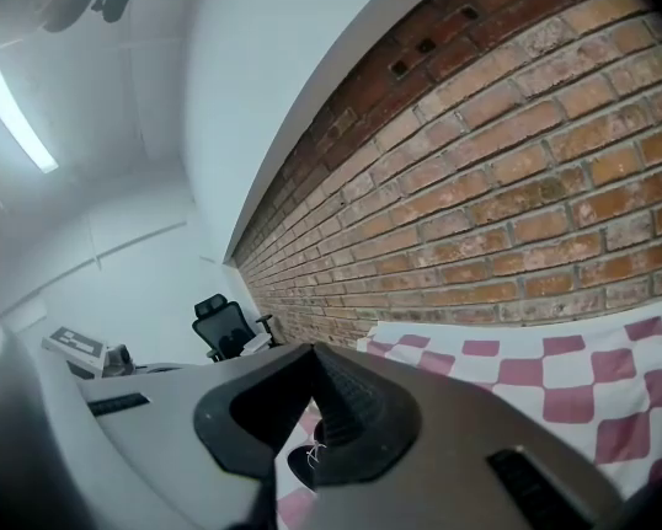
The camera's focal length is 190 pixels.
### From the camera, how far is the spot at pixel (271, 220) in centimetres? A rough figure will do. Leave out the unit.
94

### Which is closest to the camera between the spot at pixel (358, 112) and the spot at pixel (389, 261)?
spot at pixel (358, 112)

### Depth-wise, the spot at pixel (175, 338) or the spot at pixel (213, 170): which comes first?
spot at pixel (213, 170)

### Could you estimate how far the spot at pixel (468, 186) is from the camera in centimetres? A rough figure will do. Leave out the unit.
31

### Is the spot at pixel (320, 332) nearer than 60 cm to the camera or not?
No

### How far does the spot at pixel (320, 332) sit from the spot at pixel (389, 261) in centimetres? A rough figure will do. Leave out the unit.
73

